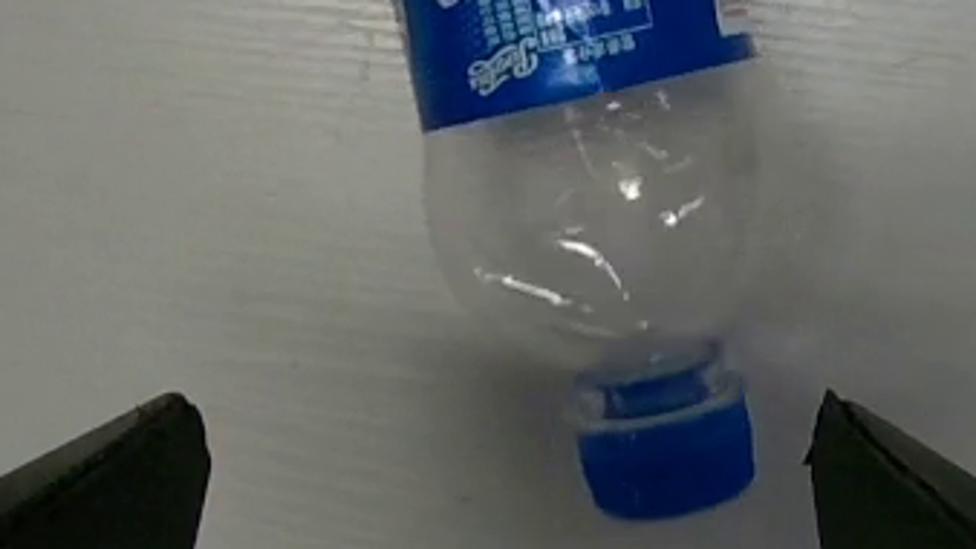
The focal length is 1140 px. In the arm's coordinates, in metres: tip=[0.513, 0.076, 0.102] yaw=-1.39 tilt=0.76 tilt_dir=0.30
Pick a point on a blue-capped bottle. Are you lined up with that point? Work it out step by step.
Blue-capped bottle: pixel (555, 18)
Going straight down, the gripper lands at: (574, 323)
Offset right in the image ≈ 0.003 m
Offset up in the image ≈ 0.054 m
Image right, in the arm's axes = (cos(yaw), sin(yaw)) = (cos(-1.39), sin(-1.39)) = (0.180, -0.984)
Image up, in the arm's axes = (-sin(yaw), cos(yaw)) = (0.984, 0.180)
Move = offset right × image right + offset up × image up = 0.003 × (0.180, -0.984) + 0.054 × (0.984, 0.180) = (0.054, 0.007) m
Target = tip + move = (0.513, 0.076) + (0.054, 0.007) = (0.567, 0.083) m
Length of the move = √(0.054² + 0.007²) = 0.054 m
Lined up (within 0.02 m)? 0.054 ≥ 0.02, so no
